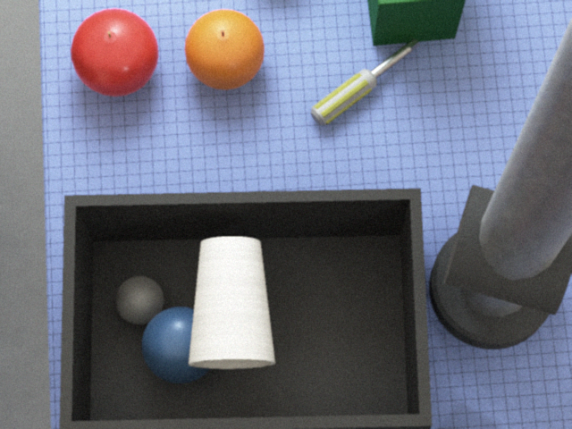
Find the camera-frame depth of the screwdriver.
about 1.39 m
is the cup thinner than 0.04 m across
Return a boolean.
false
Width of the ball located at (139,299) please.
about 0.04 m
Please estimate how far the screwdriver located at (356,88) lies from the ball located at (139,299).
about 0.28 m
